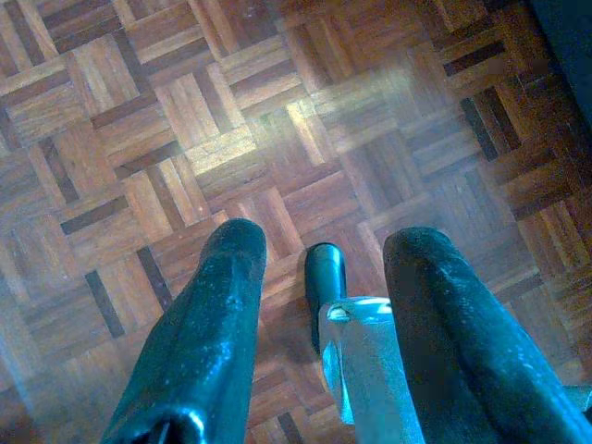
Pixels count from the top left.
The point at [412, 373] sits 0.077 m from the camera.
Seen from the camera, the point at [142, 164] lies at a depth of 0.679 m.
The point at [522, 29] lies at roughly 0.690 m from the camera.
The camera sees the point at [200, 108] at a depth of 0.681 m.
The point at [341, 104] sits 0.683 m from the camera.
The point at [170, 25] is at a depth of 0.687 m.
